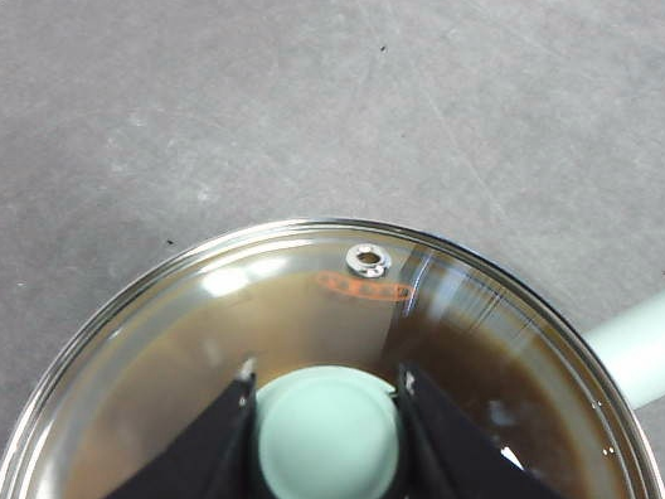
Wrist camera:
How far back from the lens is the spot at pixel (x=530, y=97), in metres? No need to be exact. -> Somewhere near 0.41 m.
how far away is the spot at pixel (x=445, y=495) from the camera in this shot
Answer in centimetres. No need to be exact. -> The depth is 8 cm.
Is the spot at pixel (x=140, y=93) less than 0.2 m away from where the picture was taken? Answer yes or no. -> no
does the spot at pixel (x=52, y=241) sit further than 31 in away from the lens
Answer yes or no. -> no
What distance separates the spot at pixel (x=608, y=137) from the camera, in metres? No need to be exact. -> The camera is 0.39 m from the spot at pixel (x=608, y=137).
